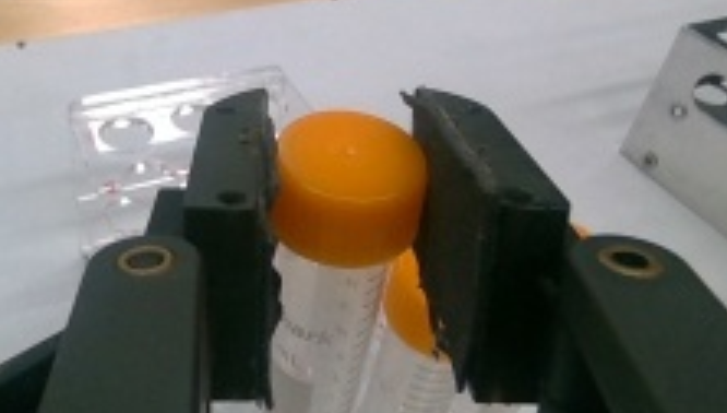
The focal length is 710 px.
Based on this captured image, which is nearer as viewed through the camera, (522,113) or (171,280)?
(171,280)

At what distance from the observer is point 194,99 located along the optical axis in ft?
0.772

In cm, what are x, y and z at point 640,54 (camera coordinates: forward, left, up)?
(46.1, -17.0, 9.6)

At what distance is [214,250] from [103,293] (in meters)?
0.015

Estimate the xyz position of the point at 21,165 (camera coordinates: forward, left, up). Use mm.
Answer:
(297, 151, 17)

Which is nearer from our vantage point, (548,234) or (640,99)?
(548,234)

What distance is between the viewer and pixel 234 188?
0.080 metres

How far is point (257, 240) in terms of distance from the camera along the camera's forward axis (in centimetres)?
7.8

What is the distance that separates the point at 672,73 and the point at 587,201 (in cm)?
7.0

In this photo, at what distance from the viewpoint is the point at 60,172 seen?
0.979 feet

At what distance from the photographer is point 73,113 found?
8.62 inches

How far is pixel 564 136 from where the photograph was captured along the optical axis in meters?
0.382

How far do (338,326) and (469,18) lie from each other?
0.389 metres

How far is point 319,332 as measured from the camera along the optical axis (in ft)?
0.360

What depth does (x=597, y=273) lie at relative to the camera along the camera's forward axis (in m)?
0.074

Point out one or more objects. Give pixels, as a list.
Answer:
- clear tube (319, 352)

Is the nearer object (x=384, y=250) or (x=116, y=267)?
(x=116, y=267)

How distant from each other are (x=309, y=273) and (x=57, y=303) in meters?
0.182
